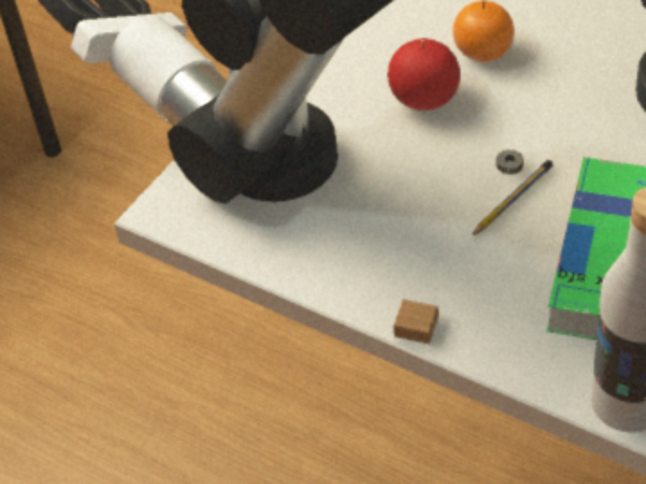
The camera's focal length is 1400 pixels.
> In terms of distance to the camera, which is greater: the spot at pixel (607, 357) or the pencil located at (513, 197)?
(A) the spot at pixel (607, 357)
(B) the pencil located at (513, 197)
(B)
> How far off is the spot at pixel (623, 80) from whoever took this picture?
(A) 4.4 ft
(B) 2.2 ft
(C) 0.6 ft
(D) 1.1 ft
(A)
> Hey, which is nearer the camera, the spot at pixel (168, 4) or the spot at pixel (206, 67)?
(A) the spot at pixel (206, 67)
(B) the spot at pixel (168, 4)
(A)
> Which of these is closer to the viewer: the spot at pixel (80, 434) or the spot at pixel (414, 277)?
(A) the spot at pixel (414, 277)
(B) the spot at pixel (80, 434)
(A)
> Determine whether the spot at pixel (211, 179) is positioned at a distance of less than 5 ft from the camera.
(A) No
(B) Yes
(B)
> What's the distance between the pencil located at (513, 197) and the spot at pixel (168, 4)?
(A) 2.5 ft
(B) 4.7 ft
(B)
